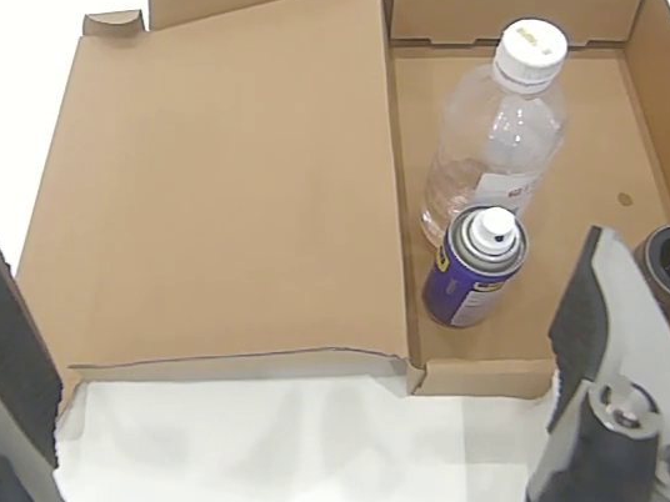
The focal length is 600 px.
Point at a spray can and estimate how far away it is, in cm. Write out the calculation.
Location: (480, 252)
Opposite edges: (439, 247), (505, 282)
Apparent size = sqrt((505 - 439)^2 + (282 - 247)^2) = 75 px
Physical size: about 3.9 cm
Distance = focal length * physical size / apparent size = 600 * 3.9 / 75 = 31.2 cm
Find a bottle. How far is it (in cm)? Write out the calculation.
Location: (503, 129)
Opposite edges: (442, 121), (556, 151)
Apparent size = sqrt((556 - 442)^2 + (151 - 121)^2) = 118 px
Physical size: about 6.0 cm
Distance = focal length * physical size / apparent size = 600 * 6.0 / 118 = 30.5 cm
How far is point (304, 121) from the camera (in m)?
0.425
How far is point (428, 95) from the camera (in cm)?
49.0
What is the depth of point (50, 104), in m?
0.506
